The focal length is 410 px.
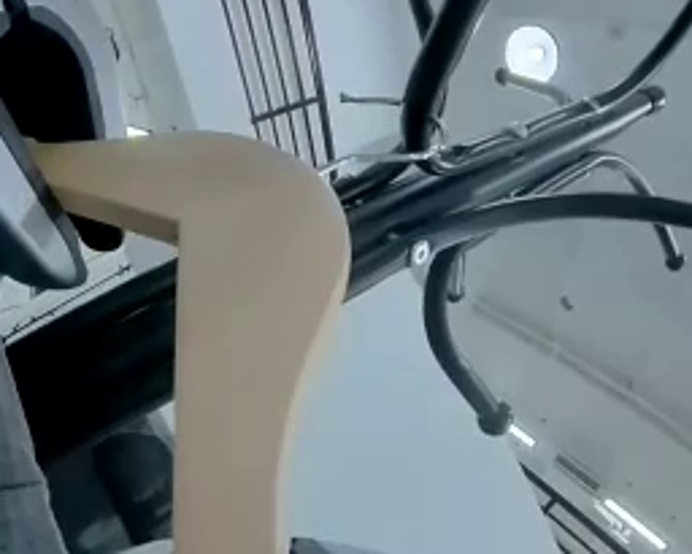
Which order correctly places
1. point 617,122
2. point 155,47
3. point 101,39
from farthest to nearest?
point 155,47
point 617,122
point 101,39

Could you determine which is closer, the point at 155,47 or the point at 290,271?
the point at 290,271

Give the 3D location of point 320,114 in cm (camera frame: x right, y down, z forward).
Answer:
(-23.0, -165.8, 412.4)

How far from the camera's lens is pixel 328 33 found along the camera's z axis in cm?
386.0

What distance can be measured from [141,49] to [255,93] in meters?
1.109

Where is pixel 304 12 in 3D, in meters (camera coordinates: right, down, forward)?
(-0.316, -2.496, 3.587)

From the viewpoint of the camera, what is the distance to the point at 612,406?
15.837 feet

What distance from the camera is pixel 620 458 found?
486.2cm

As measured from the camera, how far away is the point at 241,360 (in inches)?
3.83

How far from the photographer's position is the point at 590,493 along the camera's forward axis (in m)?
5.011

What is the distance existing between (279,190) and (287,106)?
4166 mm

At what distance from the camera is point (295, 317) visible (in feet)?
0.341

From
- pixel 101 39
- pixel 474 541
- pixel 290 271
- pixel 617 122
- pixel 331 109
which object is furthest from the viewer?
pixel 331 109

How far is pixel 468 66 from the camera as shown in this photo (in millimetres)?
4317

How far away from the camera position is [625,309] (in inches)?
171.62

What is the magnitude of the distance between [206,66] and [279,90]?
759 mm

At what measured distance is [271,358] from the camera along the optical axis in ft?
0.324

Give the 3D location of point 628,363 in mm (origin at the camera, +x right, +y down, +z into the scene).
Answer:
(3493, 940, 4581)

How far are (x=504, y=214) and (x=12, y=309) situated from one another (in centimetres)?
338.6

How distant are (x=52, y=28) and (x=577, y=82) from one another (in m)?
4.696

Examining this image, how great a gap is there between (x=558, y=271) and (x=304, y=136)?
3.282m

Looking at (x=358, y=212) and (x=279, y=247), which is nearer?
(x=279, y=247)
